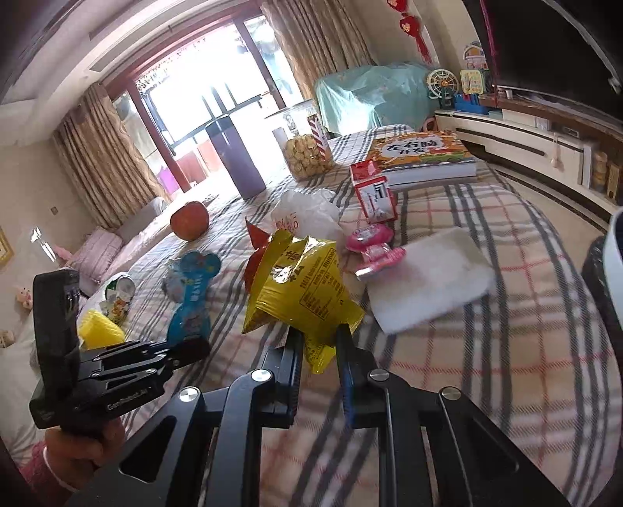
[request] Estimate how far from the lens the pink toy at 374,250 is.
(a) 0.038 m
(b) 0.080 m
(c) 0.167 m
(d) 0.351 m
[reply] c
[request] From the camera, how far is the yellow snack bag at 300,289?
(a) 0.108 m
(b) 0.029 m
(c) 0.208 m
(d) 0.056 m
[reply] a
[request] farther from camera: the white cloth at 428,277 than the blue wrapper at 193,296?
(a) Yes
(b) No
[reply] b
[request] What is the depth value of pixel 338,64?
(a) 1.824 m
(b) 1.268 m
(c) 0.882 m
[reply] a
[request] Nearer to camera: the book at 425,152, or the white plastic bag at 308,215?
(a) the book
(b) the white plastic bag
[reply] b
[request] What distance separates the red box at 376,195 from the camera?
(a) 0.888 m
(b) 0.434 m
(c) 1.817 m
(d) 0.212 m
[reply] d
